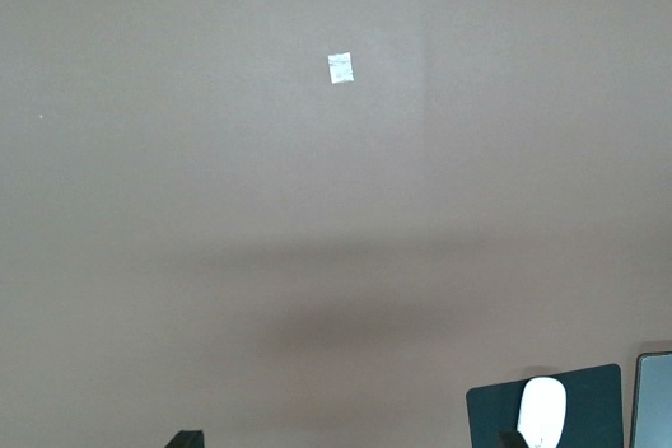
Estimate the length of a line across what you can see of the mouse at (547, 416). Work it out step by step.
Physical size: about 5.9 cm
Opposite edges: (520, 412), (564, 419)
Size in pixels = sqrt((564 - 520)^2 + (419 - 412)^2) = 45 px
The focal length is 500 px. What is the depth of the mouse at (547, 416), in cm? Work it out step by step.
Depth = focal length * physical size / size in pixels = 500 * 5.9 / 45 = 65.6 cm
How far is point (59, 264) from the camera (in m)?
0.571
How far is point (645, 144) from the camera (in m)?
0.578
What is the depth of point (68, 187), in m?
0.552
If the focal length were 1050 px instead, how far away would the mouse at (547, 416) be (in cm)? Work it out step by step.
Depth = focal length * physical size / size in pixels = 1050 * 5.9 / 45 = 137.7 cm
